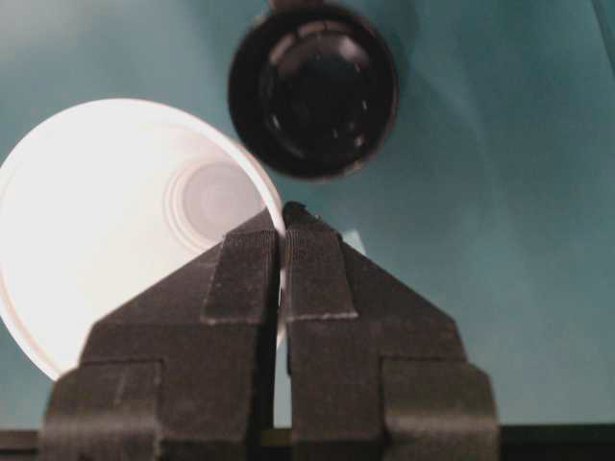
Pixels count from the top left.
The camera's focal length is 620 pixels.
### Give the pixel coordinates of any cup wall.
(124, 221)

### At what distance from the camera does the spot at (127, 425) appear? Use a full sentence.
The image puts the spot at (127, 425) at a depth of 7.5 cm.

### Please tell me the depth of the spot at (430, 431) as seen from the camera. Use a full sentence.
The distance between the lens and the spot at (430, 431) is 7.5 cm.

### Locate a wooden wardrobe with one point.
There isn't a wooden wardrobe in this view.

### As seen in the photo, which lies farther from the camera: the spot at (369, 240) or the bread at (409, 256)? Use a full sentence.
I'd need a view that shows the bread, and this one doesn't.

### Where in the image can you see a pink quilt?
The camera can't see the pink quilt from here.

